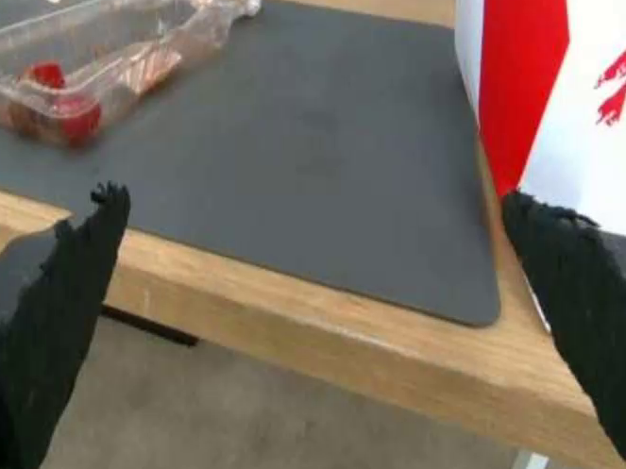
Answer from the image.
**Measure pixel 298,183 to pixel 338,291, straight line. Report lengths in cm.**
7.1

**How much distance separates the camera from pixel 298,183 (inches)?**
10.6

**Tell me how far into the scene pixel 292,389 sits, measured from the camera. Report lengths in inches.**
46.1

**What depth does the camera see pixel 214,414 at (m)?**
1.086

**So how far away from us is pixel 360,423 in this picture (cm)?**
113.4

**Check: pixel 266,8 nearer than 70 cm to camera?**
yes

